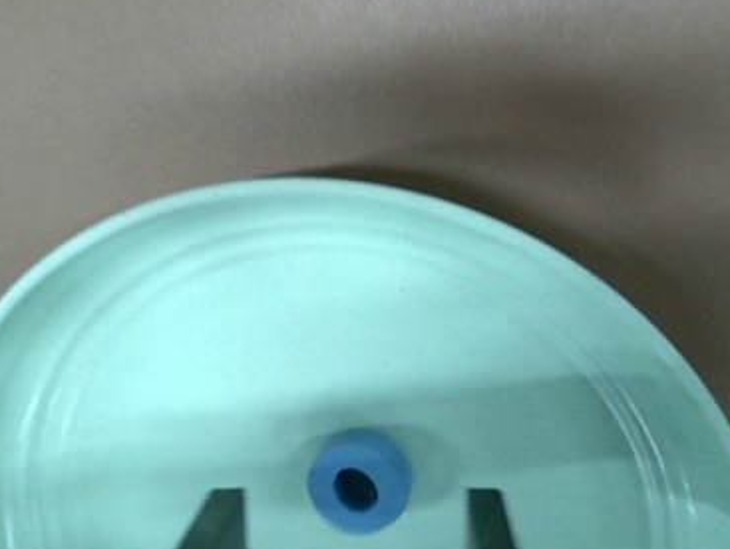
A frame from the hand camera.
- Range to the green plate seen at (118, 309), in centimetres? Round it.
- 18 cm
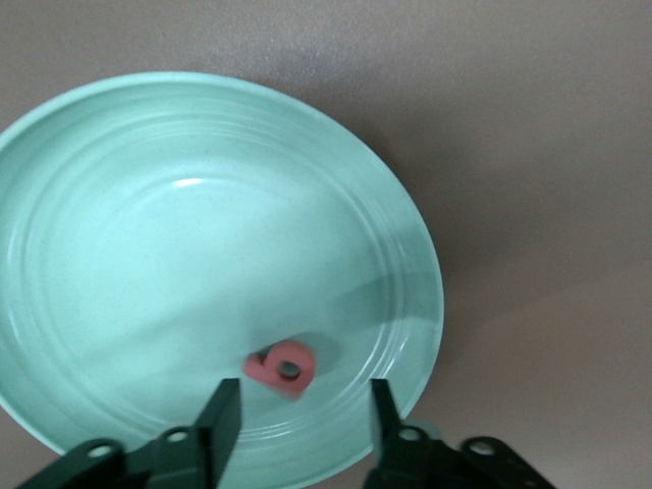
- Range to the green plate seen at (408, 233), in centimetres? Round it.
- 16 cm
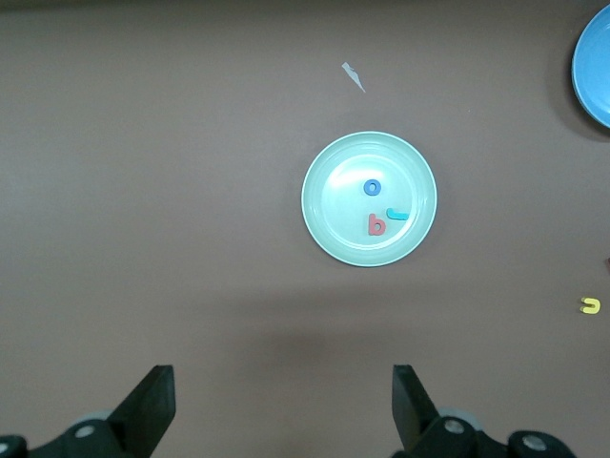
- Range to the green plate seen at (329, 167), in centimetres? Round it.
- 55 cm
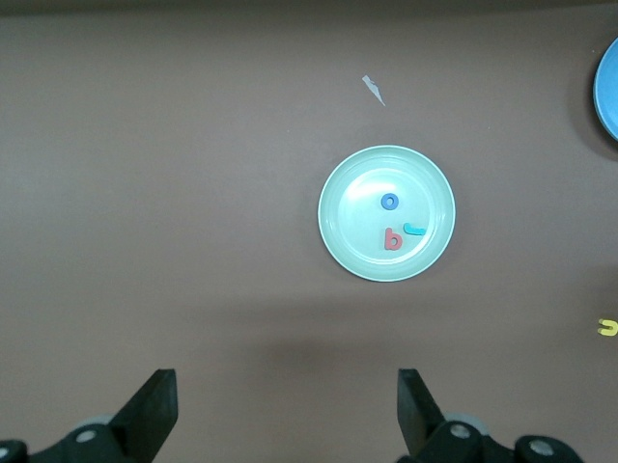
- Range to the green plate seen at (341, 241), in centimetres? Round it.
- 55 cm
